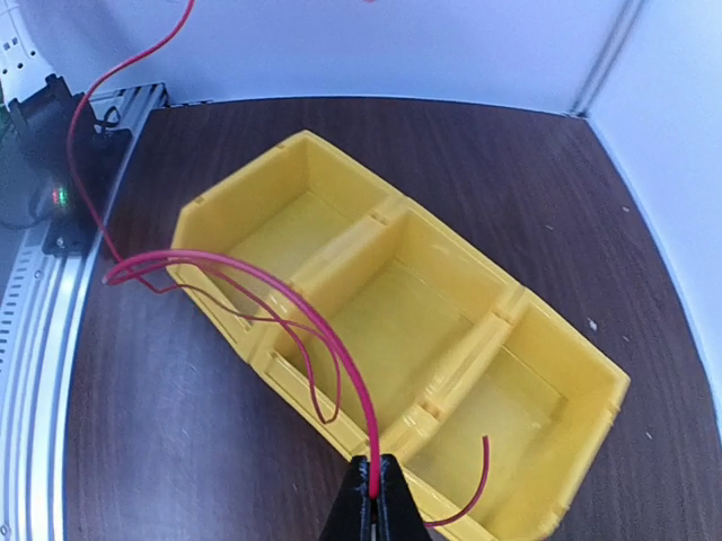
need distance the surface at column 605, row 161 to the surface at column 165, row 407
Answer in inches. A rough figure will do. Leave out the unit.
26
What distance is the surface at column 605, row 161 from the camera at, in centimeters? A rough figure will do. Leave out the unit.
50
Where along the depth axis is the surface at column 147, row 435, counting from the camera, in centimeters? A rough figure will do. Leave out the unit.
26
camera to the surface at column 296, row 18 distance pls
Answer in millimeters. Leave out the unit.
445
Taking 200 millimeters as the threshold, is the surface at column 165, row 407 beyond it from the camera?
yes
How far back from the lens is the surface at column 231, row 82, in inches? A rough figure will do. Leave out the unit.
21
